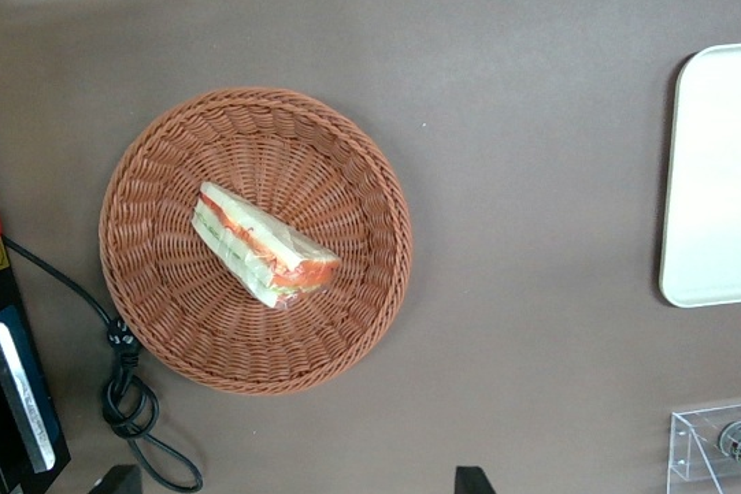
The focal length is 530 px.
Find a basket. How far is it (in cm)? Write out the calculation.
Location: (173, 340)
Edge pixels: (100, 242), (411, 242)
Span in the image = 411 - 100 = 311 px
Real span ~ 28.9 cm
Depth = focal length * real span / span in the image = 530 * 28.9 / 311 = 49.3 cm
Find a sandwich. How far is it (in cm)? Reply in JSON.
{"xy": [260, 242], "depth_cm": 44.9}
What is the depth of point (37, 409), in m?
0.52
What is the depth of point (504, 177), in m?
0.55
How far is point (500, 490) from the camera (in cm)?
65.3
